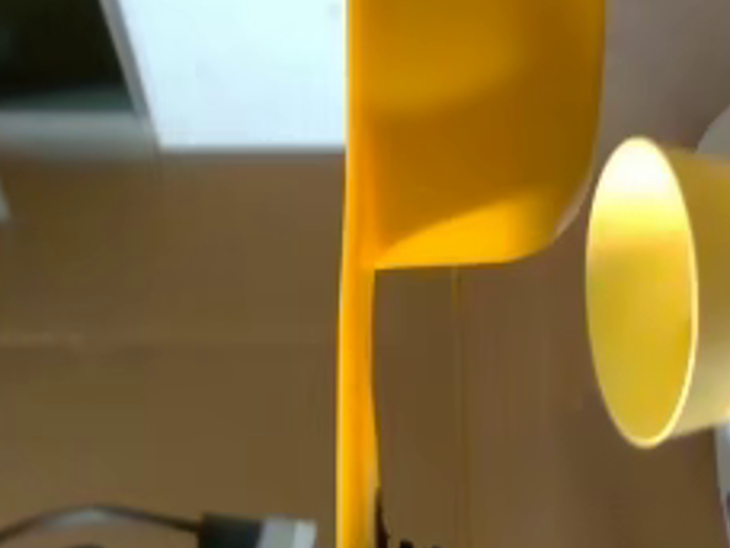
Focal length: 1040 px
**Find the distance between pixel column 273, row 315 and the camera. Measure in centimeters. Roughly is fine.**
roughly 120cm

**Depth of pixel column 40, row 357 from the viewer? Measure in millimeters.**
roughly 1165mm

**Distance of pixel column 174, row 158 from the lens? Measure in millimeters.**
roughly 1224mm

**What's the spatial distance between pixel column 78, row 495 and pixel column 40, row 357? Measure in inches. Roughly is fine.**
roughly 6in

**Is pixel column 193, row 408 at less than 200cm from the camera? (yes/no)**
yes

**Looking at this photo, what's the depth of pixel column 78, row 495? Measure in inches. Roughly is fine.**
roughly 45in

